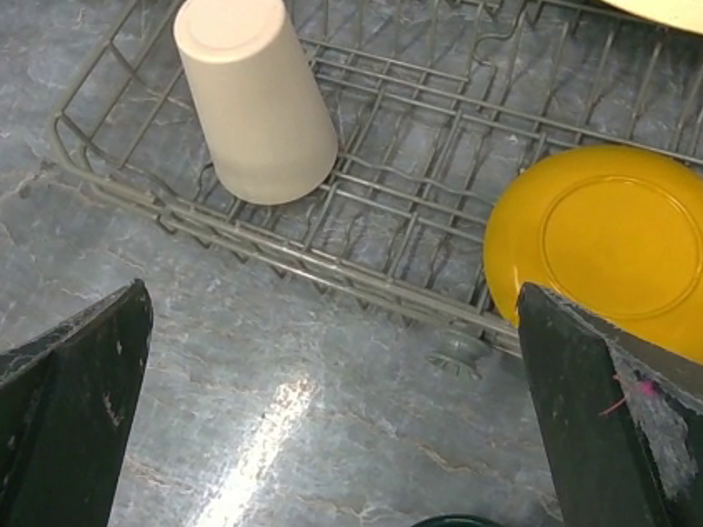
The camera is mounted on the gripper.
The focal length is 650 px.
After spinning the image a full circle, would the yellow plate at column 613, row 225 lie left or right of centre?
Right
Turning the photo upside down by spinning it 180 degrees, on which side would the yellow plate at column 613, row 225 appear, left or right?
Left
